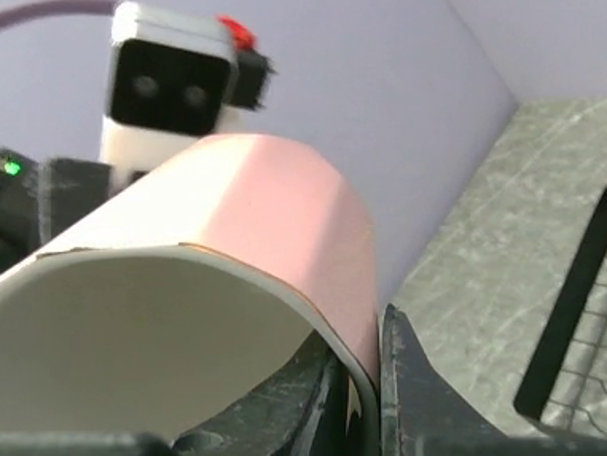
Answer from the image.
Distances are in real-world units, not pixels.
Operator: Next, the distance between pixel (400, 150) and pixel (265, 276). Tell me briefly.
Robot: It's about 0.86 m.
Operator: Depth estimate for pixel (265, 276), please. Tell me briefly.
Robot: 0.11 m from the camera.
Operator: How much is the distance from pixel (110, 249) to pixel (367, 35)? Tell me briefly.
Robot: ~0.85 m
